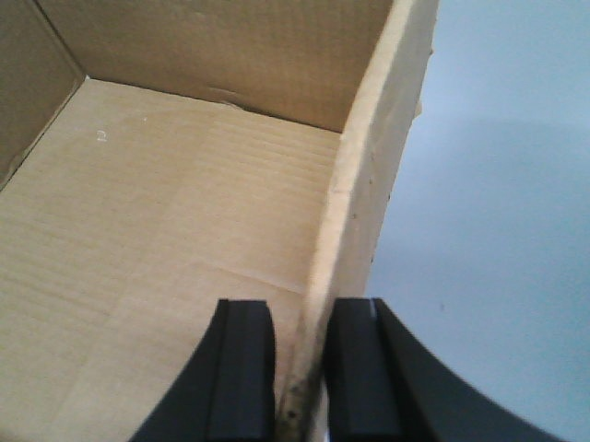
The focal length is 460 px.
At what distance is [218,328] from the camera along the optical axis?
0.318ft

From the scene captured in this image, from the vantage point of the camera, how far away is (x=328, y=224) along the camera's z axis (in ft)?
0.347

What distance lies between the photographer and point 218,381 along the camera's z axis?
8.1 centimetres

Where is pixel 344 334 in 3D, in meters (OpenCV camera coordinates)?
(0.010, 0.026, 0.093)

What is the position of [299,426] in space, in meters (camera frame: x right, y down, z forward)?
(0.001, 0.043, 0.090)

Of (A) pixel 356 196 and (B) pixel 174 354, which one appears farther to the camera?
(B) pixel 174 354

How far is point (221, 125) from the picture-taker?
1.193ft

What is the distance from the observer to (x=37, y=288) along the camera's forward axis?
307 mm

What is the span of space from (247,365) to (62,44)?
0.363m

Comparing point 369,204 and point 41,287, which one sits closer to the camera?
point 369,204

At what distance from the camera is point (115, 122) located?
1.247 ft

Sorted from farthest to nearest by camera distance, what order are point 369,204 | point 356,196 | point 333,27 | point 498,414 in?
point 333,27
point 369,204
point 356,196
point 498,414

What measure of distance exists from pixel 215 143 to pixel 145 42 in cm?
8.6

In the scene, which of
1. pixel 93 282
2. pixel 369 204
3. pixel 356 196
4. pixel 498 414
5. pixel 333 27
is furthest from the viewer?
pixel 93 282

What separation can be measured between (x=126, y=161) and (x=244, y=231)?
0.118 metres

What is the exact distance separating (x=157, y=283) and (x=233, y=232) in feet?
0.198

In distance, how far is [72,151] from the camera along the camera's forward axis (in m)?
0.370

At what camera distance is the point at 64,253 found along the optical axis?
32.2cm

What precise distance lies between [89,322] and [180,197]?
10.2 centimetres

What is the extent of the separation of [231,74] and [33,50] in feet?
0.505

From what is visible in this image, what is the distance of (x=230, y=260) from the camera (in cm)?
30.6

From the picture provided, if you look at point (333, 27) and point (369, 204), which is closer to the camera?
point (369, 204)

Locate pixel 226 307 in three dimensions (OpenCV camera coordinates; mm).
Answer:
(-15, 23, 104)
